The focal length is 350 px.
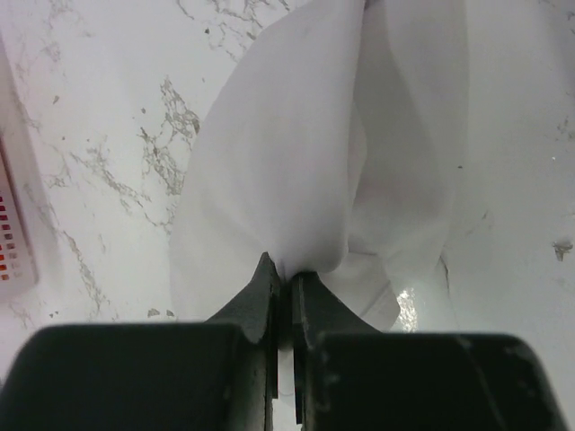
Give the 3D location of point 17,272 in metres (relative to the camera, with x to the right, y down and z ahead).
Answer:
(-0.293, 0.059, 0.371)

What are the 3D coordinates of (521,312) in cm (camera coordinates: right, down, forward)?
(11.3, 4.7, 17.3)

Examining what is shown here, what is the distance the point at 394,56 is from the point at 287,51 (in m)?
0.060

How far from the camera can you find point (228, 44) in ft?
0.777

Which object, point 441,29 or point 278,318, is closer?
point 278,318

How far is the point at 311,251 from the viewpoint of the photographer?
132mm

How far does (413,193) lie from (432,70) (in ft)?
0.208

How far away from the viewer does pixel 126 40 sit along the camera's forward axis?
284 mm

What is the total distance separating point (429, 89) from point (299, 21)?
0.085 m

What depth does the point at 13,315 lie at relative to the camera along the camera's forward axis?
1.416 feet

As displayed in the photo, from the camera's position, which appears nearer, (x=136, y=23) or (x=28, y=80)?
(x=136, y=23)

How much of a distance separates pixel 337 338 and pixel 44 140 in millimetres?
422

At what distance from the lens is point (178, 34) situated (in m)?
0.257

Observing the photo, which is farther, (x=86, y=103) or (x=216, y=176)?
(x=86, y=103)

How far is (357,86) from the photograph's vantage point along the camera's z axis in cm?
19.5

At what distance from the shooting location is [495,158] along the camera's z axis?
6.73 inches

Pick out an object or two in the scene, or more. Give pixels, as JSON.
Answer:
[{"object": "white t-shirt", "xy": [305, 153]}]

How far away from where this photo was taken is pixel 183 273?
27.8 cm
